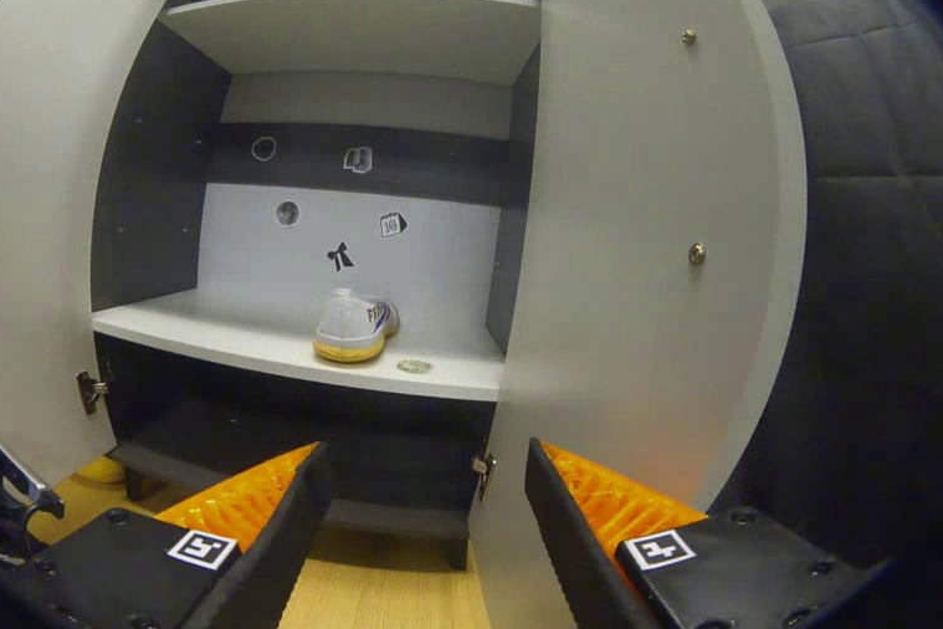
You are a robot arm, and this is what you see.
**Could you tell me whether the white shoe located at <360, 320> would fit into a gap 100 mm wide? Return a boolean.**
True

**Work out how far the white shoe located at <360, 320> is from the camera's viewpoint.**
Approx. 355 mm

